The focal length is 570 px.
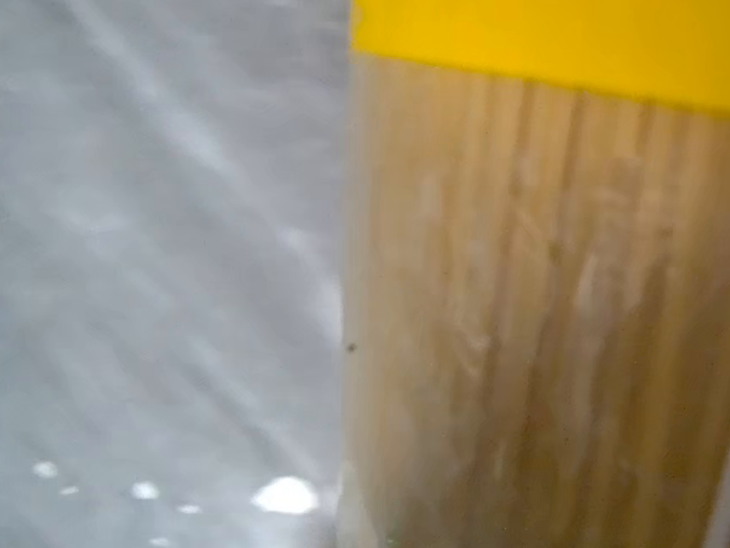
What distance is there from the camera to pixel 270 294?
0.118m

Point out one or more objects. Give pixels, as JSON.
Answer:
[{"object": "yellow-and-clear plastic spaghetti bag", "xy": [651, 335]}]

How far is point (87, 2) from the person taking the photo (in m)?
0.121

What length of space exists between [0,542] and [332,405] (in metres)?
0.106

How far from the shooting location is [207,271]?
0.405ft

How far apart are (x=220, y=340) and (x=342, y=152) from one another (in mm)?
46

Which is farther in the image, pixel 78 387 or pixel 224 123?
pixel 78 387

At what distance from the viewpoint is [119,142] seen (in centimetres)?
12.6

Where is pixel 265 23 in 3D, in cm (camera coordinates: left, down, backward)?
(1.5, -3.9, -10.6)

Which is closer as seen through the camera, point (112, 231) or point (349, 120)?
point (349, 120)

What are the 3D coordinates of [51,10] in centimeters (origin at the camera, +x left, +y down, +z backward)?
(5.3, -4.4, -12.5)

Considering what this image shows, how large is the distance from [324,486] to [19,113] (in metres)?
0.090

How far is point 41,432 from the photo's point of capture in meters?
0.156

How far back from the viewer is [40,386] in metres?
0.152

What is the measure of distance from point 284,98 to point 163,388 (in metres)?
0.065

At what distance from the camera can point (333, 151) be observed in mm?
105

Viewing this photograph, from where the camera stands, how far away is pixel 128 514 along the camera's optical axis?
0.495 ft
